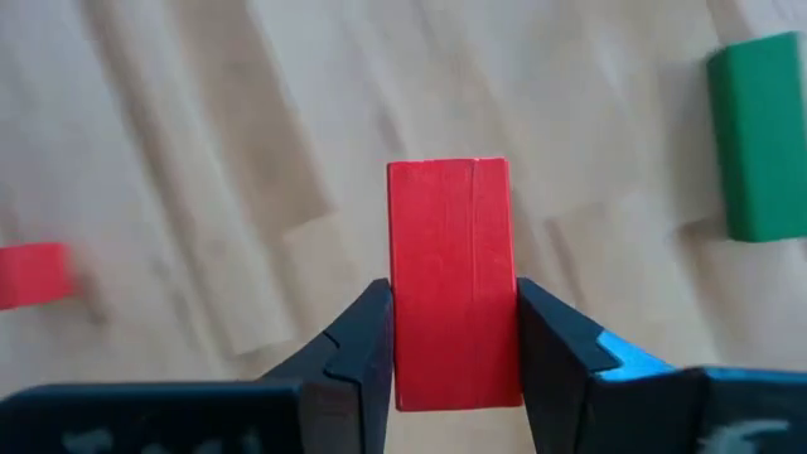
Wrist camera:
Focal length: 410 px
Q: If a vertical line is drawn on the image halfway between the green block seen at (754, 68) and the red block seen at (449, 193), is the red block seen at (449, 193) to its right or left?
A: left
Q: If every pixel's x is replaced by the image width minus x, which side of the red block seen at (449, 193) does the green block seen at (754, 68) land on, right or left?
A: left
